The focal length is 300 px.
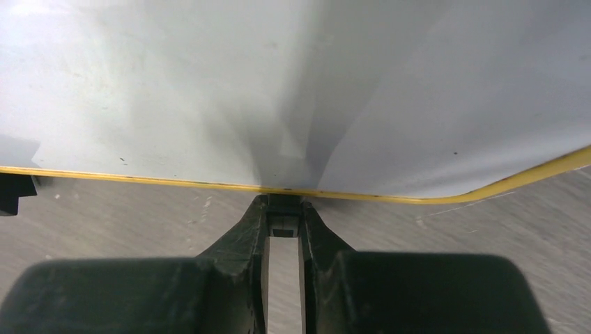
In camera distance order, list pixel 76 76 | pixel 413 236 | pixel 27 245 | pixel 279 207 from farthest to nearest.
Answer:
pixel 27 245 > pixel 413 236 > pixel 279 207 > pixel 76 76

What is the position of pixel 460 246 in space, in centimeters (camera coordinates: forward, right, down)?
(15.3, 8.6, 3.9)

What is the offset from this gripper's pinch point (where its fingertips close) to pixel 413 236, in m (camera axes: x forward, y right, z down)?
(0.004, 0.065, 0.016)

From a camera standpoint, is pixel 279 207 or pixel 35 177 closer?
pixel 279 207

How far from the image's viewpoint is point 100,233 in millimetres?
173

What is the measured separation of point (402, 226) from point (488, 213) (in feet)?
0.13

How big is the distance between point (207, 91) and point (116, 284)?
0.06 metres

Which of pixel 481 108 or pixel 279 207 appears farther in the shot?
pixel 279 207

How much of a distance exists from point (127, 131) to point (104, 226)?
0.329 feet

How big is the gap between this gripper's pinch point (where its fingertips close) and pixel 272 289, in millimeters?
60

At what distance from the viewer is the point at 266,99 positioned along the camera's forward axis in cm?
8.2

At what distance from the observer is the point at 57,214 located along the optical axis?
0.17 metres

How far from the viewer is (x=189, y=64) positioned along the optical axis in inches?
2.85

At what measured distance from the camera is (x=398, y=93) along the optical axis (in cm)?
7.7

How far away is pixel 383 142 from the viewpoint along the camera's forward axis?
9.6 centimetres

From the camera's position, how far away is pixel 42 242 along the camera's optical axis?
0.595 ft

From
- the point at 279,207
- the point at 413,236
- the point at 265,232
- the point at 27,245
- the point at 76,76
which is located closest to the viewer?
the point at 76,76

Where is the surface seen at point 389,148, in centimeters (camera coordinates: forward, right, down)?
(9.9, 3.2, -0.7)

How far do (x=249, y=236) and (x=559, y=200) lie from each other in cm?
14.3

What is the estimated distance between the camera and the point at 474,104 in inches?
3.09

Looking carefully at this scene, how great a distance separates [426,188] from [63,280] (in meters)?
0.12

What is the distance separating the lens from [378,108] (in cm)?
8.2

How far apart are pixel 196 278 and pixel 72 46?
0.07 meters

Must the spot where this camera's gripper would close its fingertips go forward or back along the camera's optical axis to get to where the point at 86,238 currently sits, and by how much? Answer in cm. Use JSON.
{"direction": "forward", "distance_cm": 2.7}

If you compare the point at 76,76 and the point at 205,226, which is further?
the point at 205,226

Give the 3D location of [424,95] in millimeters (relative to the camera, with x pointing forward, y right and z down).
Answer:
(77, 34, -19)

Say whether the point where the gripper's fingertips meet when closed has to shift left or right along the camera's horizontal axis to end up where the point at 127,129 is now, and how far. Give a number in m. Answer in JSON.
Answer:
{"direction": "left", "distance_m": 0.051}
